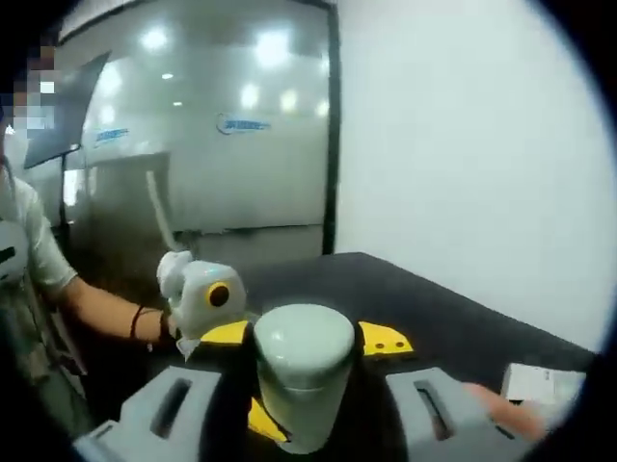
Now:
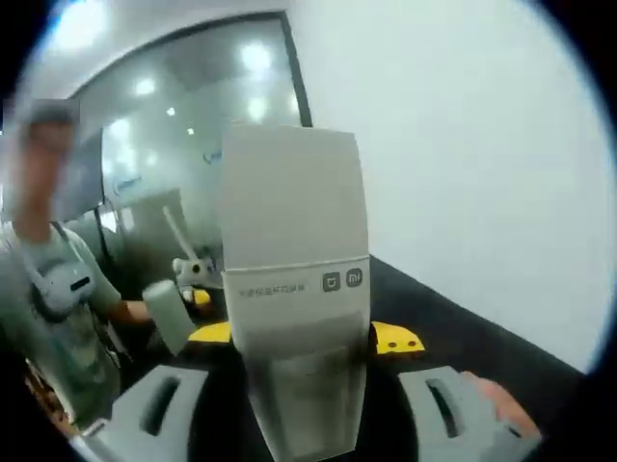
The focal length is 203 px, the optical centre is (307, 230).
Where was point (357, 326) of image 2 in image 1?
moved
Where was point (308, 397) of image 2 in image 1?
moved
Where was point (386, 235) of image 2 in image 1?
[424, 248]
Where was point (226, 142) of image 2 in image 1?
moved
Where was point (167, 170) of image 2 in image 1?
[162, 127]
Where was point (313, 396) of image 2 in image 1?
moved
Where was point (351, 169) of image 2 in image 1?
moved
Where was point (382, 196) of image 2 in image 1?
[429, 210]
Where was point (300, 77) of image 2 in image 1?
[335, 69]
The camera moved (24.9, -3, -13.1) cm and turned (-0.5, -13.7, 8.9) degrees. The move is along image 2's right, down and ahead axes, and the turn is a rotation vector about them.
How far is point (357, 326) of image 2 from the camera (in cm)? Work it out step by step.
Same point in image 1: it moved, so can't triangulate
Depth by eye ≈ 9.1 cm
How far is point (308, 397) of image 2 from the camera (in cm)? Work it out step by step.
Same point in image 1: it moved, so can't triangulate
Depth by eye ≈ 8.2 cm
